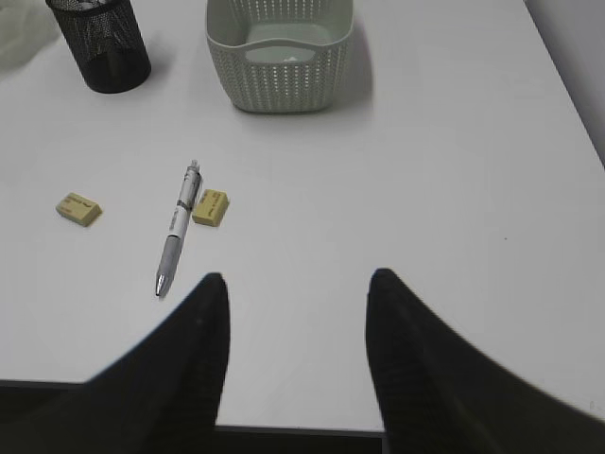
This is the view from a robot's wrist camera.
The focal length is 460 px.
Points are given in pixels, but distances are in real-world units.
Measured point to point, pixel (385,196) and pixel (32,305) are 31 cm apart.
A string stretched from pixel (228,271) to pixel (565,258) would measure 28 cm.
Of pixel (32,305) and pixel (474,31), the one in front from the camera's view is pixel (32,305).
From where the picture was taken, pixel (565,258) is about 38 cm away.
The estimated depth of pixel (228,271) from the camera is 38 cm.
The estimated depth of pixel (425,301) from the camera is 36 cm.
